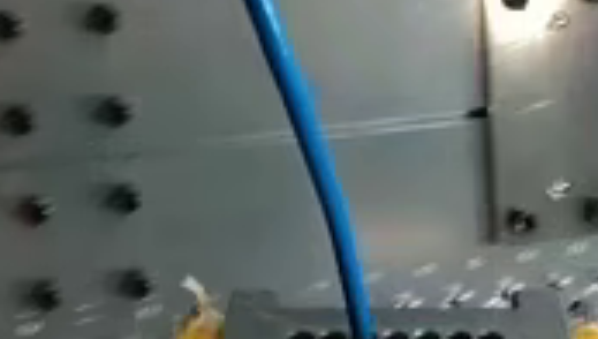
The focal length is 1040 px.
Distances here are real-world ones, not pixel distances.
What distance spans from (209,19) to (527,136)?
120 millimetres

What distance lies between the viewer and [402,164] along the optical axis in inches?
14.64

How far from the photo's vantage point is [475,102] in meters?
0.37

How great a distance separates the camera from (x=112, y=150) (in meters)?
0.36

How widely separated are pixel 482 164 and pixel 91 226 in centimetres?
14.0

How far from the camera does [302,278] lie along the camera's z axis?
1.230ft

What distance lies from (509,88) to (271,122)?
86 mm

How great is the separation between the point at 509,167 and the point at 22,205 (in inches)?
6.70

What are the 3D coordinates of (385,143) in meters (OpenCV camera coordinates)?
(0.031, -0.009, 0.369)

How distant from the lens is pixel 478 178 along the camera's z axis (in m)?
0.38

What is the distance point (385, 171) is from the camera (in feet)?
1.22

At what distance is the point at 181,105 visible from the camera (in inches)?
14.10

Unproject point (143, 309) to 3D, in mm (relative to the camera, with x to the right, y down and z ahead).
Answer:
(-54, 49, 370)

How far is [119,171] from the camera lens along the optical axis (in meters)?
0.36

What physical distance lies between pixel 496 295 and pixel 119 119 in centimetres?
15.2

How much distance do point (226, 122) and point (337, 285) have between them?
72 millimetres

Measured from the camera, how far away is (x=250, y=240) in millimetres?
370

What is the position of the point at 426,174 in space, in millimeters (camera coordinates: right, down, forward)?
(46, 2, 374)
